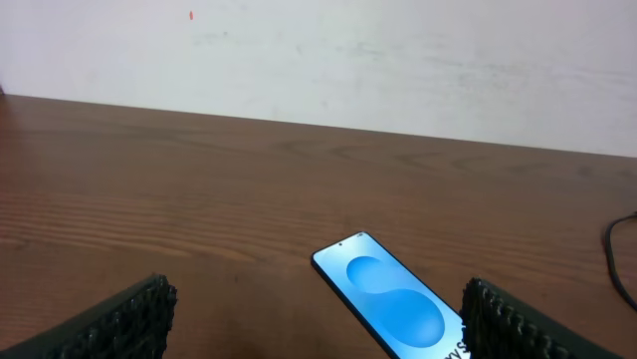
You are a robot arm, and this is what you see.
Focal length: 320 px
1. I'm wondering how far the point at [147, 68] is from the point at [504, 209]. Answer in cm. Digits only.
61.3
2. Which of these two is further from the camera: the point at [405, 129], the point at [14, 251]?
point at [405, 129]
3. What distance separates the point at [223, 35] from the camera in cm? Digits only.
53.7
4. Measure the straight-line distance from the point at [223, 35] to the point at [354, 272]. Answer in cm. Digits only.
44.6
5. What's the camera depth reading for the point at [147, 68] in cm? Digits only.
56.1
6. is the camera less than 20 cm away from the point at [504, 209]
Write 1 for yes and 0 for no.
0
